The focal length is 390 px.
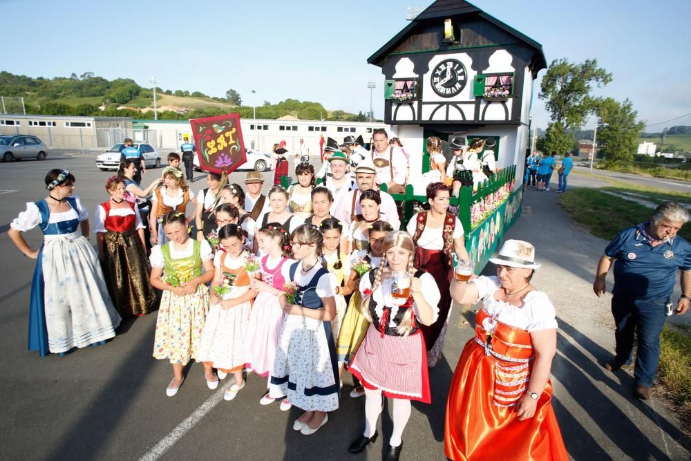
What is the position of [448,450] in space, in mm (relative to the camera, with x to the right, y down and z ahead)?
(690, 1479, 2592)

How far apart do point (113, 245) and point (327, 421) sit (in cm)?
342

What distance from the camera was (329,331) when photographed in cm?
312

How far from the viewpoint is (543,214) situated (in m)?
12.7

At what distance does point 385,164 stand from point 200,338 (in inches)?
147

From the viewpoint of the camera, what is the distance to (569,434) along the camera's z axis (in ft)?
10.5

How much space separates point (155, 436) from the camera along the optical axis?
3.06 metres

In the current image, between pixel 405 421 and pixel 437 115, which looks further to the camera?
pixel 437 115

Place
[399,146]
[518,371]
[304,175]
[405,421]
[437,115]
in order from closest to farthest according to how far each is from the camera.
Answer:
[518,371]
[405,421]
[304,175]
[399,146]
[437,115]

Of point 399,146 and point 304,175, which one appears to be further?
point 399,146

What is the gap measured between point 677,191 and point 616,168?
2398cm

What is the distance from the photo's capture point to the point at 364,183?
4.42 metres

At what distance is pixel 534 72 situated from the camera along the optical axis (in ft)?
40.4

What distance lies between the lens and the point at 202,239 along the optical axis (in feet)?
16.0

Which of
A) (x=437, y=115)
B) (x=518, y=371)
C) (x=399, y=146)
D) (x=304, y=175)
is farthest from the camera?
(x=437, y=115)

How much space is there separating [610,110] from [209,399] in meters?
60.0

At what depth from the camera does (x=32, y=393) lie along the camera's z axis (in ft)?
11.7

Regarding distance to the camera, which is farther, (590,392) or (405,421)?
(590,392)

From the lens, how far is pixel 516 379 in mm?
2398

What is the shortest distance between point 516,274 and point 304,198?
2954mm

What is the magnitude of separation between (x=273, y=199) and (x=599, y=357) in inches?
160

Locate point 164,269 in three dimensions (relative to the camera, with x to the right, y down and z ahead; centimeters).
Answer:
(-169, 36, 359)

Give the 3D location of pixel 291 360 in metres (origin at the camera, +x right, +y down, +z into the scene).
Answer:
(-0.44, 1.06, 3.13)
